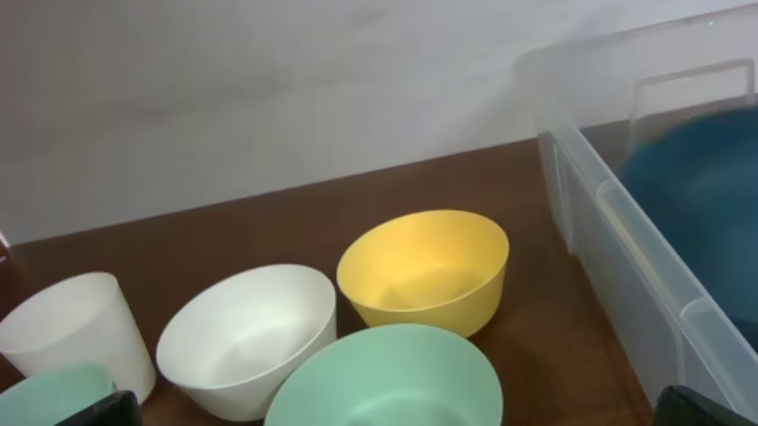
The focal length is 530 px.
Depth-wise, along the approach, the round white cup seen at (252,327) lies in front of the fingers by 0.25m.
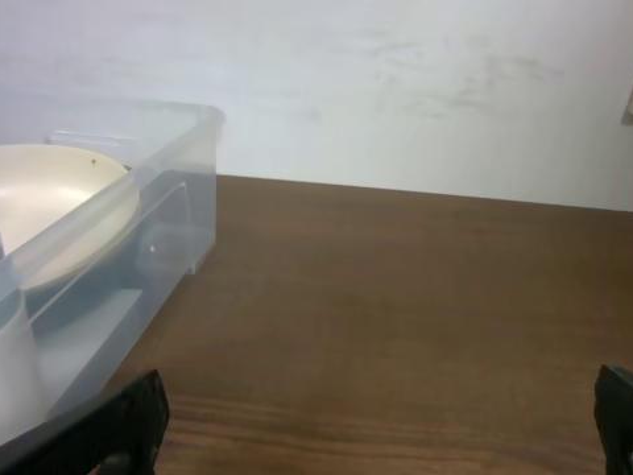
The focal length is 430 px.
Depth-wise, along the approach, the container seen at (79,321) lies in front of the fingers by 0.13m.
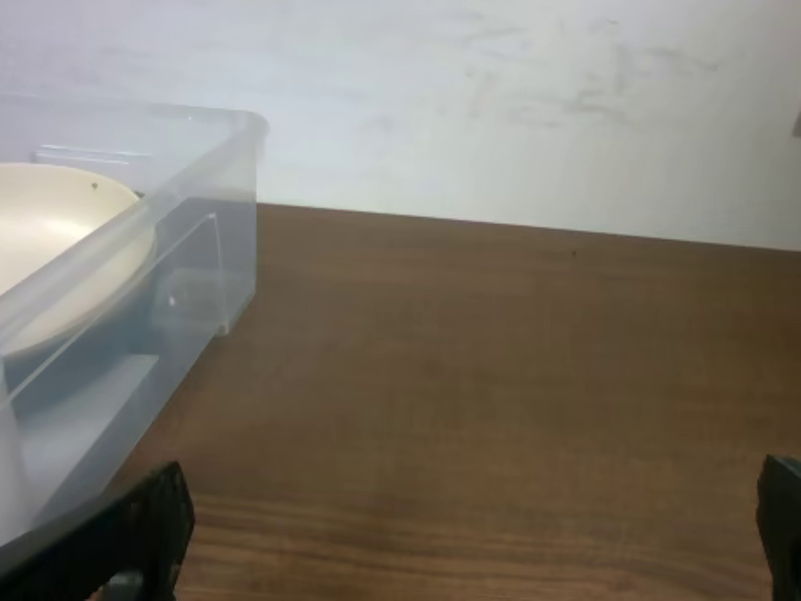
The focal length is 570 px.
Depth-wise, along the approach, the container seen at (75,393) lies in front of the fingers by 0.13m.
